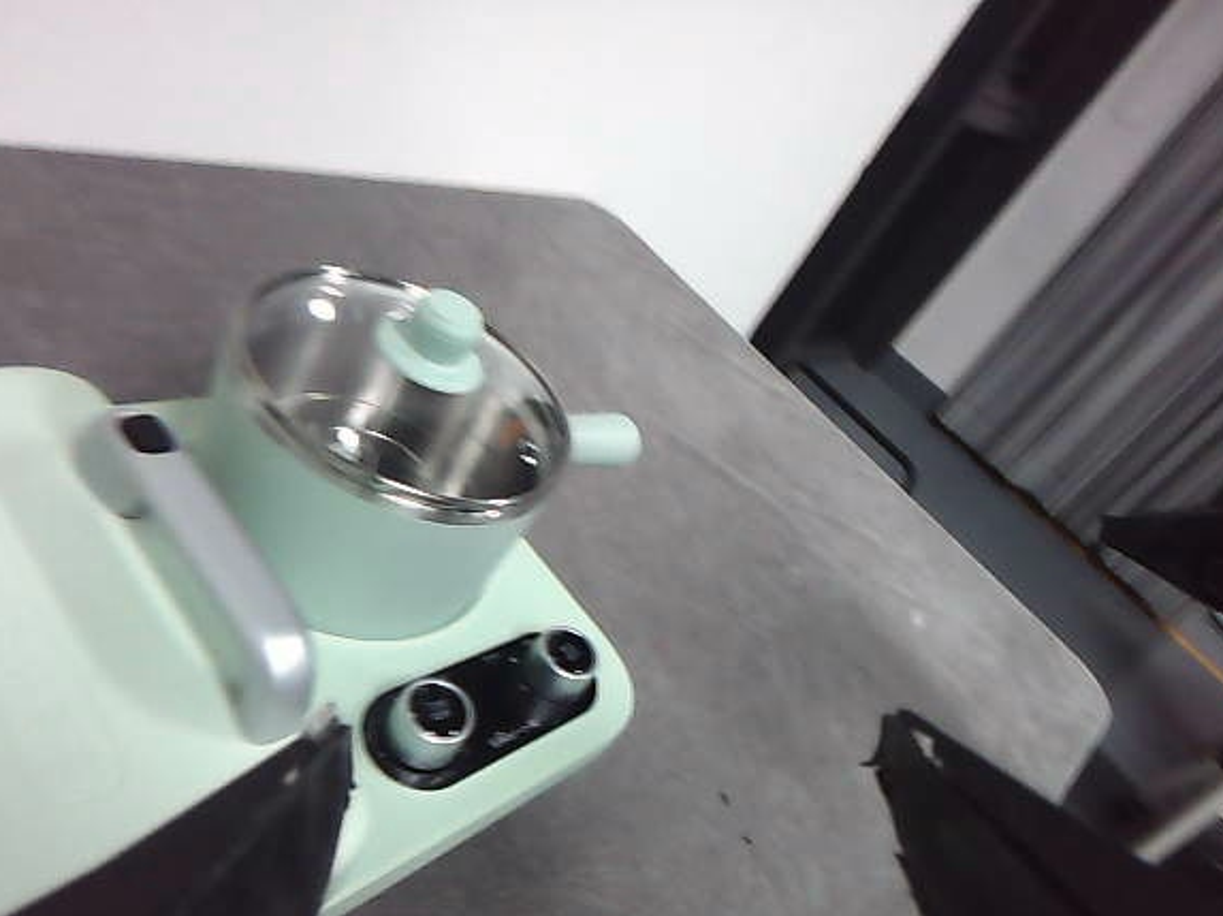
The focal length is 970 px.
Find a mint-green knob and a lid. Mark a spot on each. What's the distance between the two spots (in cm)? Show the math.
Mint-green knob: pixel (434, 346), depth ≈ 41.0 cm
Lid: pixel (380, 378), depth ≈ 44.1 cm
Difference in the image plane ≈ 3.1 cm
Depth difference = 44.1 - 41.0 = 3.1 cm
Distance = sqrt(difference in the image plane^2 + depth difference^2) = sqrt(3.1^2 + 3.1^2) = 4.4 cm
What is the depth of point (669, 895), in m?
0.49
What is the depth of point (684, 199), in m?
1.28
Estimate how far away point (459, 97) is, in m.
0.90
